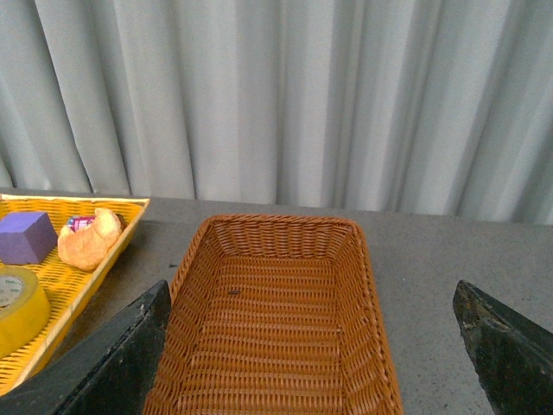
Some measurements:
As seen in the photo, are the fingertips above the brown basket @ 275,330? Yes.
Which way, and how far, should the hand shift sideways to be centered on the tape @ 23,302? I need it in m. Left by 0.304 m.
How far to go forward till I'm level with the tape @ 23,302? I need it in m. About 0.214 m.
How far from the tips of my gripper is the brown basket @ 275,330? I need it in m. About 0.338 m.
